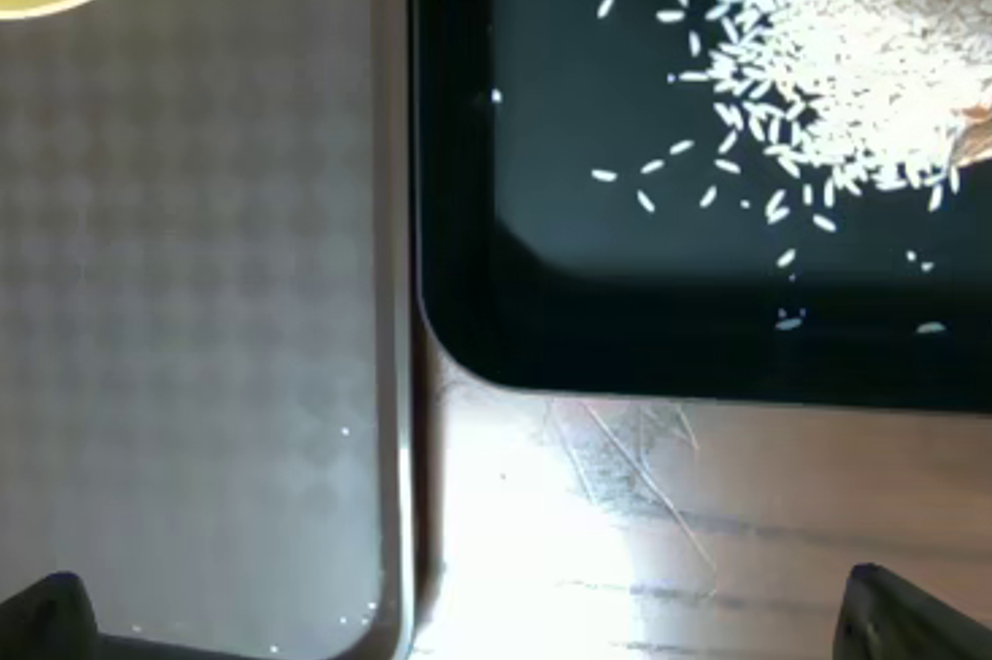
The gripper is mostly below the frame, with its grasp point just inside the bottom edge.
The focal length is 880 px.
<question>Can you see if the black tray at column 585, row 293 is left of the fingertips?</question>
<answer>no</answer>
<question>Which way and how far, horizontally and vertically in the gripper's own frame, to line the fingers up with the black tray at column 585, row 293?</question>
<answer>right 37 mm / down 22 mm</answer>
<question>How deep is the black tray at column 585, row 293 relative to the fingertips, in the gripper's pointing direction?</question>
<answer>about 154 mm</answer>
